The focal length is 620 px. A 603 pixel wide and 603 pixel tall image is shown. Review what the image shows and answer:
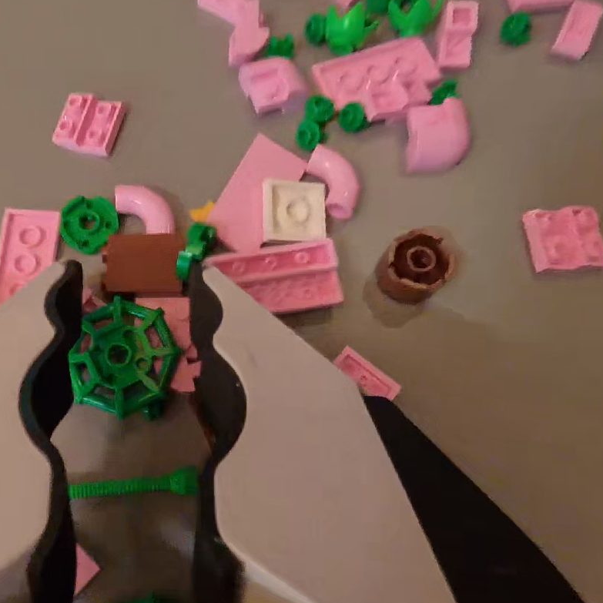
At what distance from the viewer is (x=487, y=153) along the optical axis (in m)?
0.189

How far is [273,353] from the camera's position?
10.6 cm

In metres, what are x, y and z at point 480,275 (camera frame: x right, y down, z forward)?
(0.041, -0.005, 0.176)

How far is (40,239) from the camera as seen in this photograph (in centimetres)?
15.5

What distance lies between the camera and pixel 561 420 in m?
0.167

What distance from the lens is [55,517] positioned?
0.068 meters

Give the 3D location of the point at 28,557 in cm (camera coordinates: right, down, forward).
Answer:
(-3.1, 2.9, 6.3)

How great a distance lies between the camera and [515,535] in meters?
0.081

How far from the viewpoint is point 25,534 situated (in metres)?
0.065

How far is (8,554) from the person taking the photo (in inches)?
2.46

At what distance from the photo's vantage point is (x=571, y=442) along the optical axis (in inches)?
6.51

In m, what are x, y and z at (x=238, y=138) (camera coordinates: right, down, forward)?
(-0.021, -0.045, 0.179)
